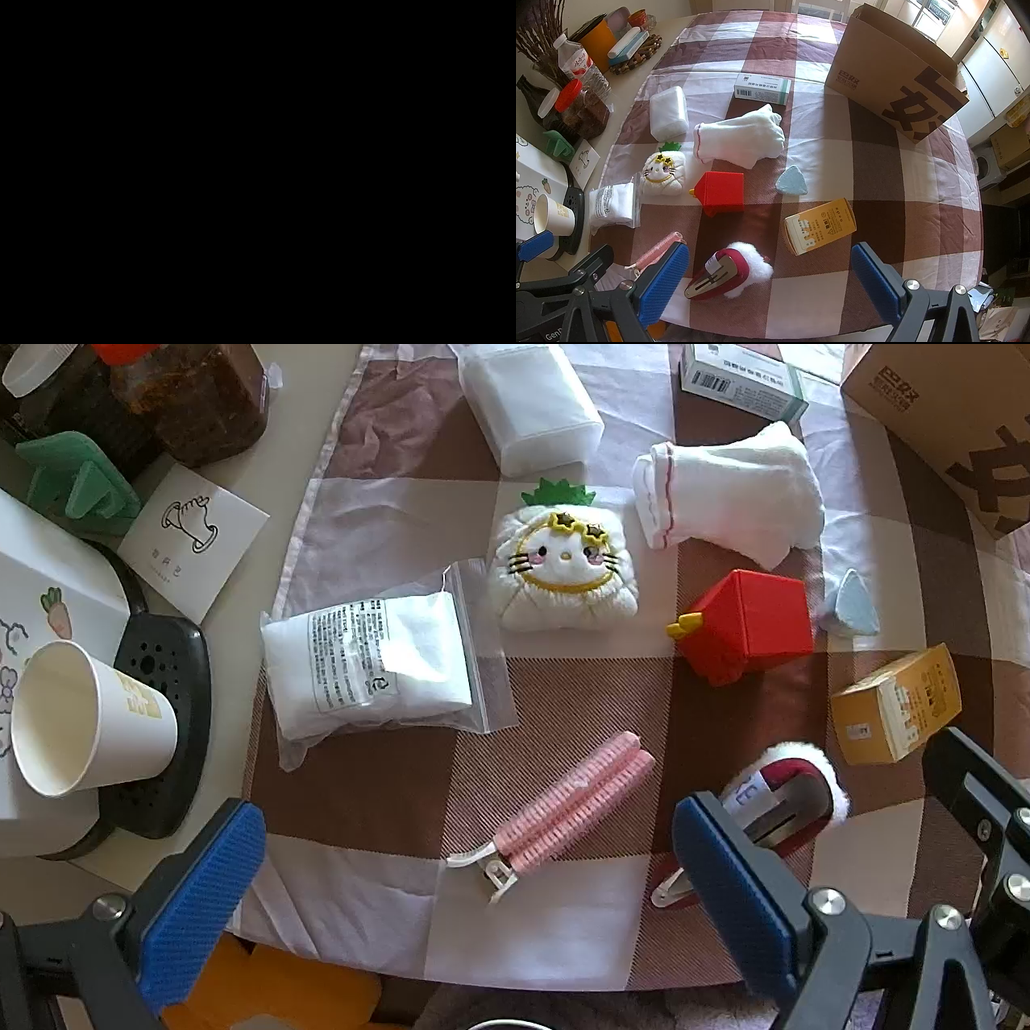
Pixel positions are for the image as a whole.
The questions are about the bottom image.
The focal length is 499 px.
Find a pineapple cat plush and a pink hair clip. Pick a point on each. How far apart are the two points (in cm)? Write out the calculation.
Pineapple cat plush: pixel (565, 567), depth ≈ 22.6 cm
Pink hair clip: pixel (556, 808), depth ≈ 21.5 cm
Difference across the image ≈ 11.0 cm
Depth difference = 22.6 - 21.5 = 1.1 cm
Distance = √(difference across the image² + depth difference²) = √(11.0² + 1.1²) = 11.1 cm
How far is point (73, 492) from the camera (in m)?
0.225
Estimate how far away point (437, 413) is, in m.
0.287
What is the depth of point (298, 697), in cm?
21.5
